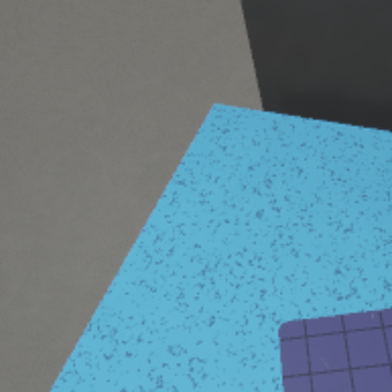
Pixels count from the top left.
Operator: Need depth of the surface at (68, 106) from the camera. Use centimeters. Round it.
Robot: Roughly 226 centimeters.
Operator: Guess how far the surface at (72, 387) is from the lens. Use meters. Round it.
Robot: Around 0.47 meters.
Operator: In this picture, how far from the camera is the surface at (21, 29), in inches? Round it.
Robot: The depth is 106 inches.
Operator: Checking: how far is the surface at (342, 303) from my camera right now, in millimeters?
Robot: I'd estimate 445 millimeters.
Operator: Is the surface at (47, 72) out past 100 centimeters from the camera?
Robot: Yes
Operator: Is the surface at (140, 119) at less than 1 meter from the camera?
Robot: No
